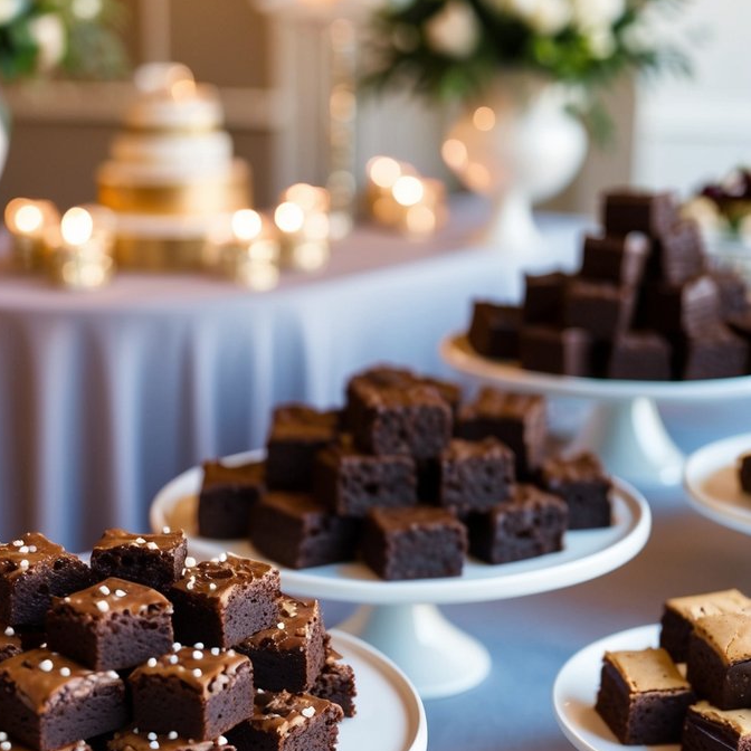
The estimated length of the white cake stand at (418, 599) is 0.30 m.
The distance between the lens and the white cake stand at (418, 599) is 1.35 m.
